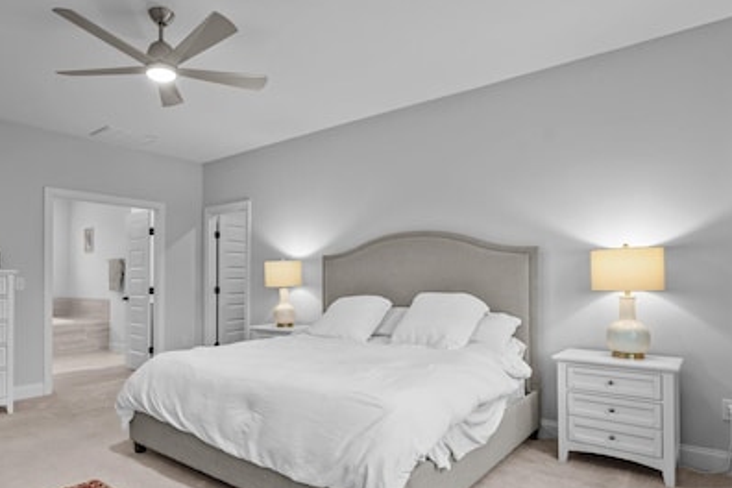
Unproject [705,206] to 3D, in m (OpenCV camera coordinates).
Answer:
(2.02, -0.22, 3.41)

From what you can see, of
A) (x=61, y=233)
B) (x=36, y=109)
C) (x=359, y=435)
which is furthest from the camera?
(x=61, y=233)

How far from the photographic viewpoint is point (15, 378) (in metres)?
4.32

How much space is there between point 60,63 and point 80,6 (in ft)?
2.94

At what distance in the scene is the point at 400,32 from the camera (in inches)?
129

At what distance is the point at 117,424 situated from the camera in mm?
3697

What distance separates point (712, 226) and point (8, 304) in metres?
5.26

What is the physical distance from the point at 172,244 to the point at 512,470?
177 inches

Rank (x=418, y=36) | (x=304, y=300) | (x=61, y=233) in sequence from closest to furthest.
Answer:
(x=418, y=36), (x=304, y=300), (x=61, y=233)

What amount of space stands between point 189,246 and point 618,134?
4.68m

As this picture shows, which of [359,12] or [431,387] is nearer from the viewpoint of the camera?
[431,387]

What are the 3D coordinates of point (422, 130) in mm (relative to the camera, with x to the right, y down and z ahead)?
(454, -992, 4615)

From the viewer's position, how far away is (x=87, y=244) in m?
8.00

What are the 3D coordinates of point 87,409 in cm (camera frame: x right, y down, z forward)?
(-248, 147, 407)

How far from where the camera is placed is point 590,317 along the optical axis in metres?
3.76

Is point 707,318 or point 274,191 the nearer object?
point 707,318

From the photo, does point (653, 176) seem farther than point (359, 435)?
Yes

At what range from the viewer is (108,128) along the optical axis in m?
4.77

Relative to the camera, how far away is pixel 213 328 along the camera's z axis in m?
6.15

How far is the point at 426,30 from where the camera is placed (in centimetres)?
327

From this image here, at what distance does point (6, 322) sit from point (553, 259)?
452cm

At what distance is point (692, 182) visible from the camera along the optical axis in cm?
346

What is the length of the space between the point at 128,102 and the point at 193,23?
1587 millimetres
